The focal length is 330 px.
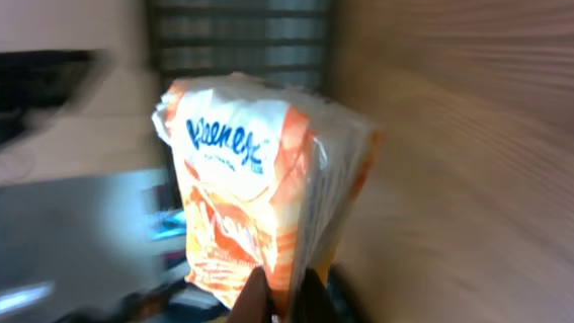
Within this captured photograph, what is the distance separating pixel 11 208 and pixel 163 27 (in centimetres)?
198.0

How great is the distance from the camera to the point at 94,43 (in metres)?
0.680

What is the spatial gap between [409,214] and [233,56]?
0.972ft

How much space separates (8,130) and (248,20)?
0.283 metres

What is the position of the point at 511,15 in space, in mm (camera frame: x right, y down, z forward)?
(170, -110, 243)

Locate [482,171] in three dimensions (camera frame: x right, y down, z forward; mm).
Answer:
(169, 9, 279)

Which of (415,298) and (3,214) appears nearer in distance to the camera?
(415,298)

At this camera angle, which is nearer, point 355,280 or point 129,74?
point 355,280

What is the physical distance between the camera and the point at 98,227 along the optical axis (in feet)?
6.378

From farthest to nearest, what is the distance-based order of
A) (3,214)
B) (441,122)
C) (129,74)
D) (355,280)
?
(3,214)
(129,74)
(355,280)
(441,122)

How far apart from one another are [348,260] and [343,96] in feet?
0.860

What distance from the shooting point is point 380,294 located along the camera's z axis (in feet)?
1.478

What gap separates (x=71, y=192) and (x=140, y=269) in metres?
0.618

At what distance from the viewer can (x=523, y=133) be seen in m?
0.242

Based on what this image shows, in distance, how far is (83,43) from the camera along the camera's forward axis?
674mm

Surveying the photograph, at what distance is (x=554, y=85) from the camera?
0.219 meters

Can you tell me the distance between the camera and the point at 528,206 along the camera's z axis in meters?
0.242

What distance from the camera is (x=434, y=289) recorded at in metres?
0.347

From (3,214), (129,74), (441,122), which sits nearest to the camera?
(441,122)

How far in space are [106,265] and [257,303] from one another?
7.533 feet

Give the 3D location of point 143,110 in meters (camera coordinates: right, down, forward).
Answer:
(-0.324, -0.114, 0.749)

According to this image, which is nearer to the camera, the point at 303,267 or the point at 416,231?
the point at 303,267

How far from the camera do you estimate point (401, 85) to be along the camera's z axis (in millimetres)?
371
